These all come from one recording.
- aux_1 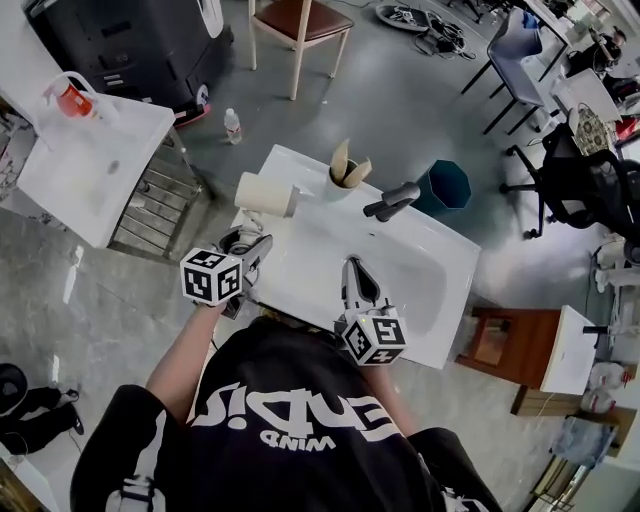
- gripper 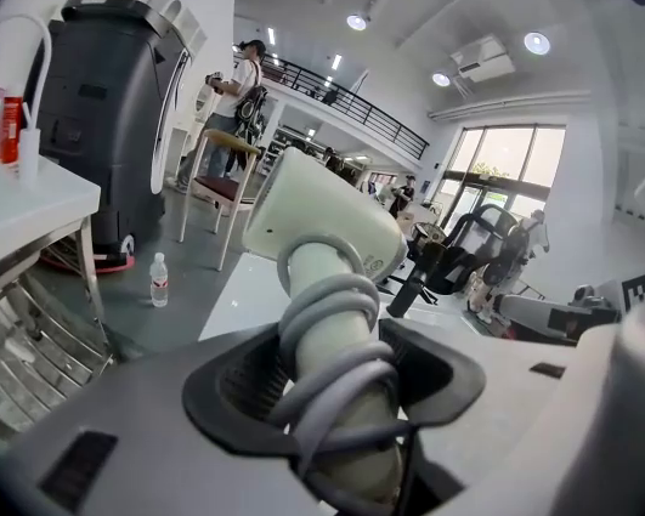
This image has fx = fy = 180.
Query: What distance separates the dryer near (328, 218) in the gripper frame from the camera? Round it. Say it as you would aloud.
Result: eleven centimetres
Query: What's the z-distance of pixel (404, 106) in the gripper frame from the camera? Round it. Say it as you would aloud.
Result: four hundred ninety-three centimetres
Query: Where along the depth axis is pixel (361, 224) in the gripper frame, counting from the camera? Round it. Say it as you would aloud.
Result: eleven centimetres
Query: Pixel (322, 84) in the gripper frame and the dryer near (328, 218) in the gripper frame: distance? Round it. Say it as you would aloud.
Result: six hundred eighty-five centimetres
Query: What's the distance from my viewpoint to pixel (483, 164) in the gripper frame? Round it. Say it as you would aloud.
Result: three hundred ninety-four centimetres
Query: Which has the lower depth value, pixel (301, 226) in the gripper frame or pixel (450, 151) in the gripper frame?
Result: pixel (301, 226) in the gripper frame
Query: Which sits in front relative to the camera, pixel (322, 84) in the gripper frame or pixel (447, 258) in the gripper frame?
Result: pixel (447, 258) in the gripper frame
